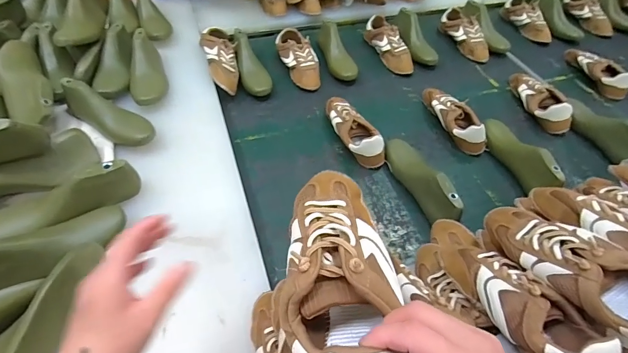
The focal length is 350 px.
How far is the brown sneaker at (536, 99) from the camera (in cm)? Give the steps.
Opposite edges: (514, 73), (568, 130)
True size across the view ≈ 21.2 cm
Size in pixels = √((568 − 514)² + (130 − 73)²) = 79 px
Depth = focal length × true size ÷ size in pixels = 350 × 21.2 ÷ 79 = 93.9 cm
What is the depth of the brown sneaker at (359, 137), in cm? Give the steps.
Opposite edges: (329, 98), (383, 165)
True size across the view ≈ 20.0 cm
Size in pixels = √((383 − 329)² + (165 − 98)²) = 86 px
Depth = focal length × true size ÷ size in pixels = 350 × 20.0 ÷ 86 = 81.4 cm
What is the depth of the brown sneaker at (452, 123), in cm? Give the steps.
Opposite edges: (427, 88), (479, 154)
True size across the view ≈ 21.0 cm
Size in pixels = √((479 − 427)² + (154 − 88)²) = 84 px
Depth = focal length × true size ÷ size in pixels = 350 × 21.0 ÷ 84 = 87.5 cm
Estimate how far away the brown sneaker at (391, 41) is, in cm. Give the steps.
Opposite edges: (370, 18), (412, 72)
True size across the view ≈ 20.8 cm
Size in pixels = √((412 − 370)² + (72 − 18)²) = 68 px
Depth = focal length × true size ÷ size in pixels = 350 × 20.8 ÷ 68 = 107.1 cm
